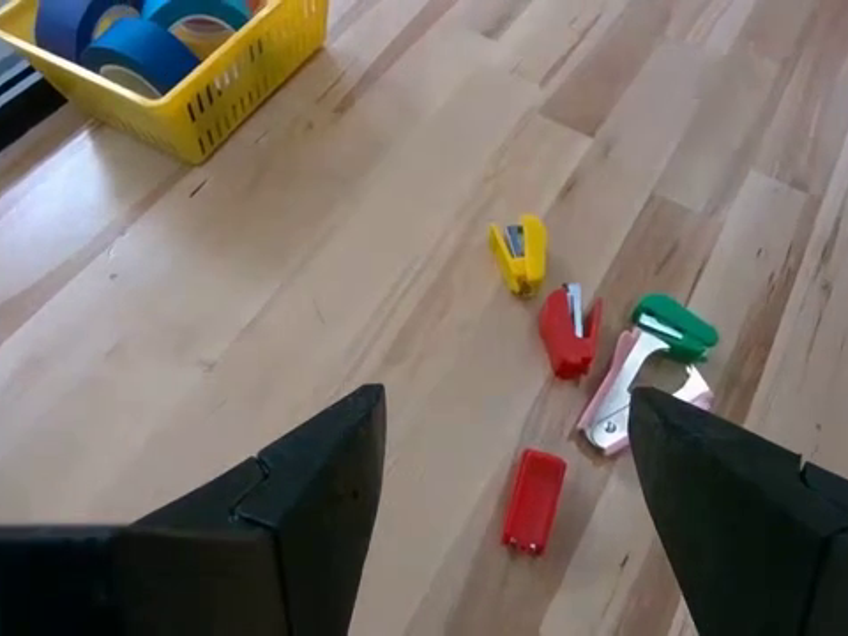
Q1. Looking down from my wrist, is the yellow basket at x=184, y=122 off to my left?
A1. Yes.

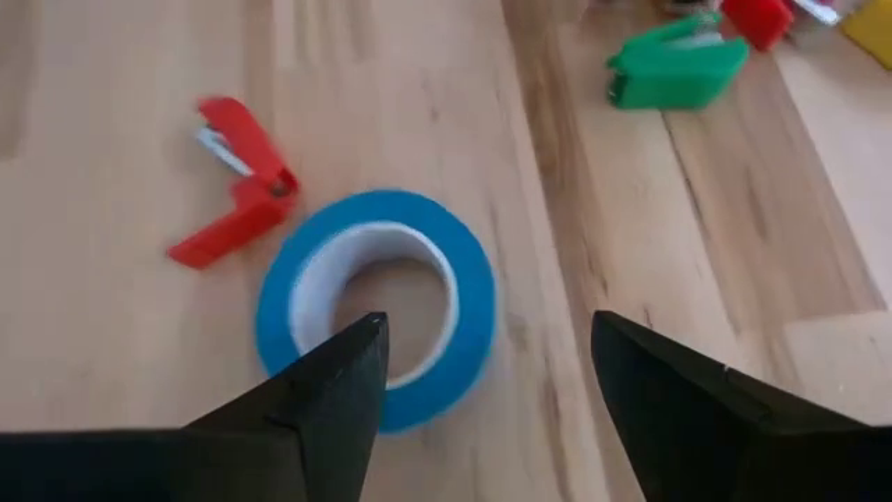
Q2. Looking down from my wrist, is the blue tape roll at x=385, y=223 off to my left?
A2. Yes.

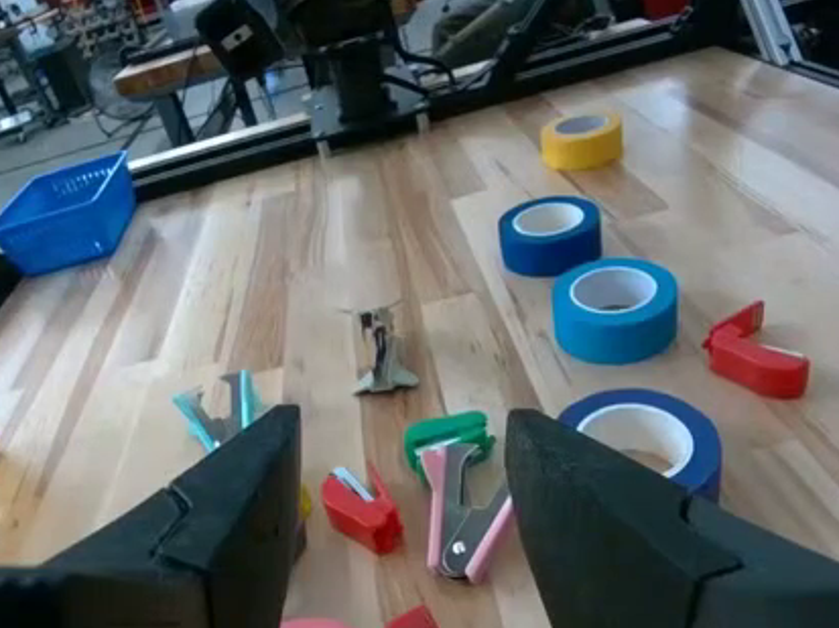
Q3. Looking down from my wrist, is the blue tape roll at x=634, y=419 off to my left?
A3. No.

